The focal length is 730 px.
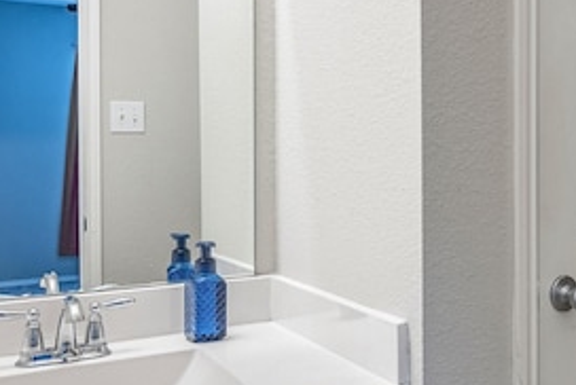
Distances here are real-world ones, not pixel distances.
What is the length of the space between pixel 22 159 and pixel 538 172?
99cm

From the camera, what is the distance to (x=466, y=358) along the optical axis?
3.93 ft

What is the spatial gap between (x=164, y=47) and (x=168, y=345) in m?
0.62

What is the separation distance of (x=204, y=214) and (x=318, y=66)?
42 centimetres

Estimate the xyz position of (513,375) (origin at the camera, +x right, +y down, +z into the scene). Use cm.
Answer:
(39, 32, 123)

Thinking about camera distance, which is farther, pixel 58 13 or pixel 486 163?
pixel 58 13

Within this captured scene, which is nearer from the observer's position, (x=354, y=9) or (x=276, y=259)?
(x=354, y=9)

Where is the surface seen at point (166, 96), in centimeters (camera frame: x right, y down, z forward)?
(-25, -20, 163)

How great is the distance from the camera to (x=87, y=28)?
5.20 feet

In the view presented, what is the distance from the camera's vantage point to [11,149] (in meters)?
1.54

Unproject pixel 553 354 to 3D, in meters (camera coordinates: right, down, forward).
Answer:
(0.47, 0.29, 1.25)

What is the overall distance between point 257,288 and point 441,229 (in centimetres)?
60

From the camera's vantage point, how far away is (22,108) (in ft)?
5.06

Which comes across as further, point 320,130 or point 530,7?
point 320,130

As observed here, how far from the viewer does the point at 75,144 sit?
62.7 inches

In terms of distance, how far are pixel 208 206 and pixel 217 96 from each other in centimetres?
24

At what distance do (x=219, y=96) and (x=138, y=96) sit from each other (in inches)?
6.4

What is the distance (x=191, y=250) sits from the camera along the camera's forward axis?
5.34 ft

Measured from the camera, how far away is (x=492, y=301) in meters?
1.22

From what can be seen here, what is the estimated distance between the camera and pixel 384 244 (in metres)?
1.24

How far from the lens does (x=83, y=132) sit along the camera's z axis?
160 cm
